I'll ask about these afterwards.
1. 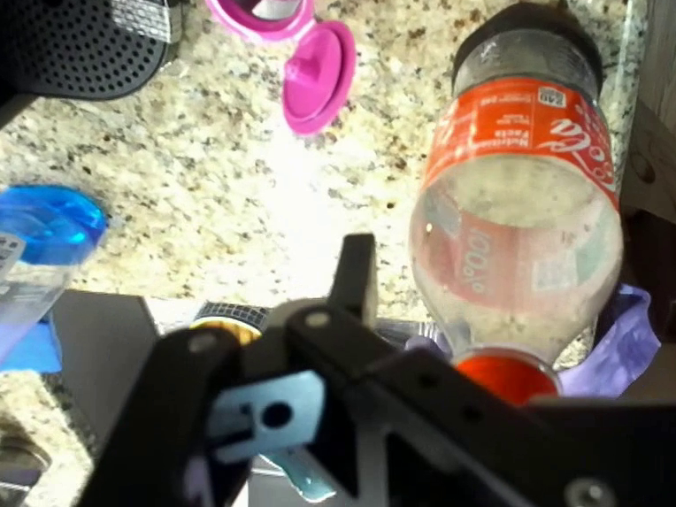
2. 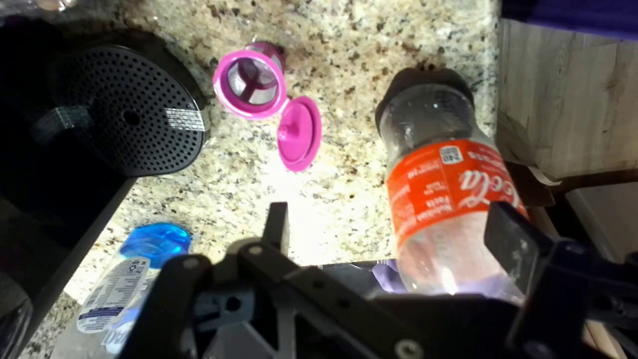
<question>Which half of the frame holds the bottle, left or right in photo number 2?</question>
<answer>left</answer>
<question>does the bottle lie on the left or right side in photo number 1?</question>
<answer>right</answer>
